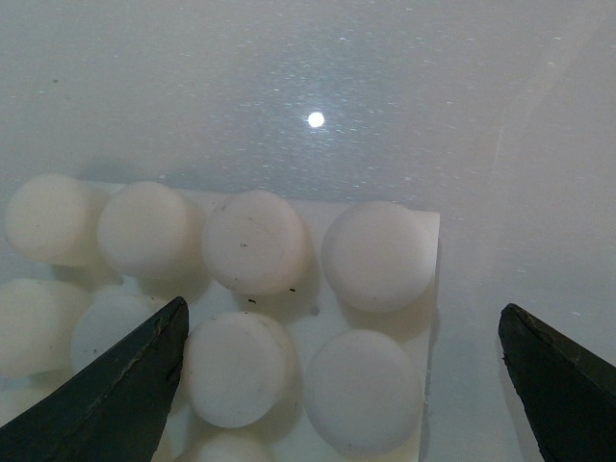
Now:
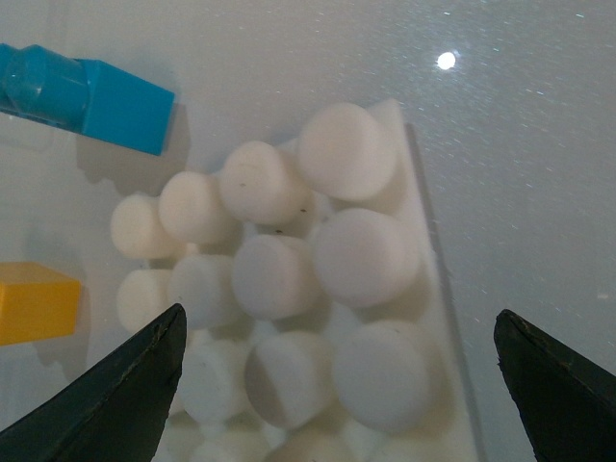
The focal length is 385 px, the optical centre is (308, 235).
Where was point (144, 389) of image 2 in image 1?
on the gripper
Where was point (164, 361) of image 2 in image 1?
on the gripper
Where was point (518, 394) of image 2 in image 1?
on the gripper
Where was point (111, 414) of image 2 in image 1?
on the gripper
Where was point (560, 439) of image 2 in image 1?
on the gripper
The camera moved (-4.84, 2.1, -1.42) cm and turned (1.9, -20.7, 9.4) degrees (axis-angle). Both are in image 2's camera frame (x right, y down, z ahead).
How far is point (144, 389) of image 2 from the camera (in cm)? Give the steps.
Same point in image 1: it moves with the camera, so can't triangulate
Estimated depth ≈ 7.8 cm
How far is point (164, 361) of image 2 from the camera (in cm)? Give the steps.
Same point in image 1: it moves with the camera, so can't triangulate
Estimated depth ≈ 8.5 cm
